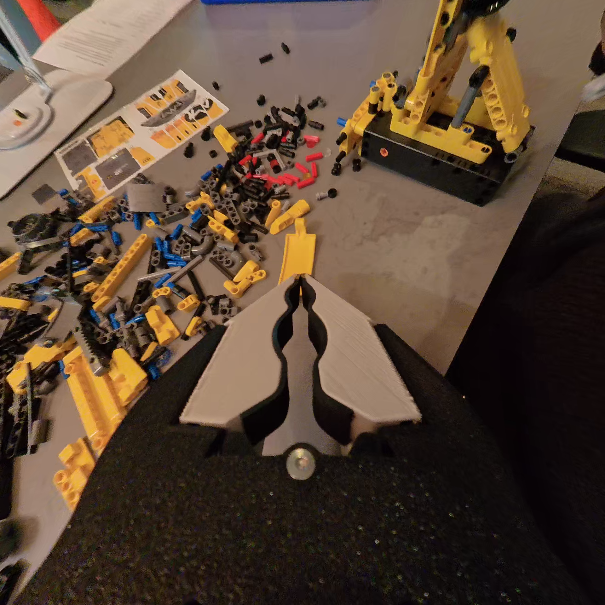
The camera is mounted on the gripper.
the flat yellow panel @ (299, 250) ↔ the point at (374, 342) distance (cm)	12.8
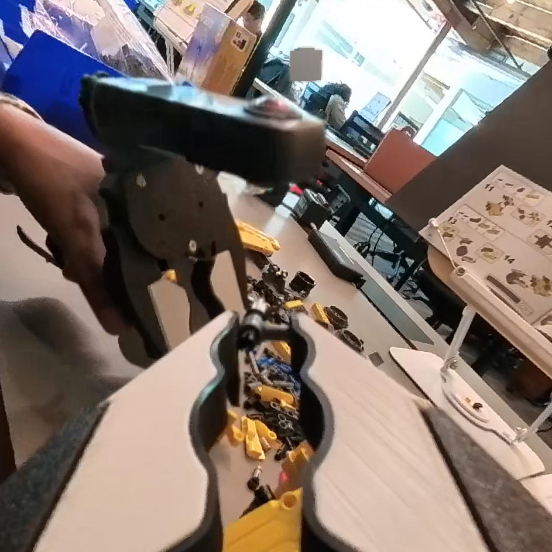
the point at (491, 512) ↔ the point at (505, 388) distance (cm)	421.4
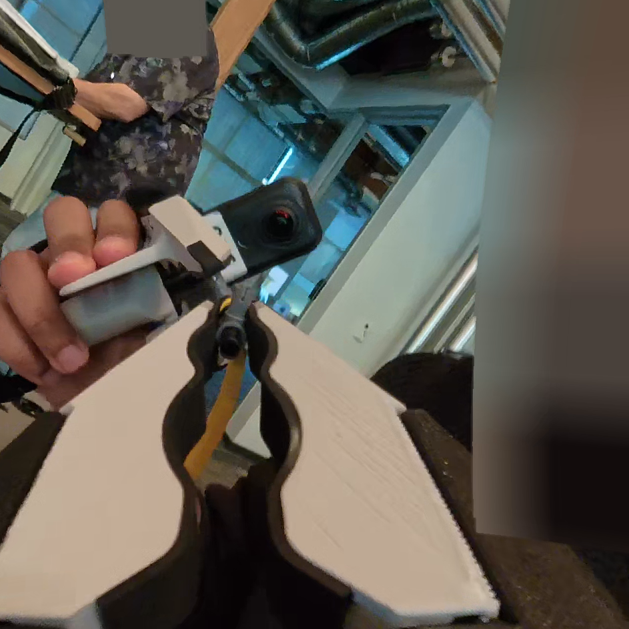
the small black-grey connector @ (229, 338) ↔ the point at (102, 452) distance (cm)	5.3
